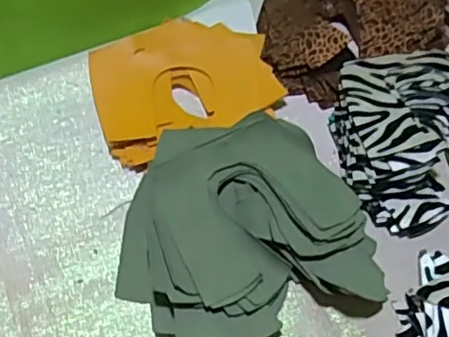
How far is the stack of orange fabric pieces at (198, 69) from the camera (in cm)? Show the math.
Edge pixels: (97, 114), (263, 45)
Actual size ≈ 18.9 cm
Size in pixels = √((263 − 97)² + (114 − 45)²) = 180 px
Focal length ≈ 610 px
Depth = focal length × actual size ÷ size in pixels = 610 × 18.9 ÷ 180 = 64.0 cm
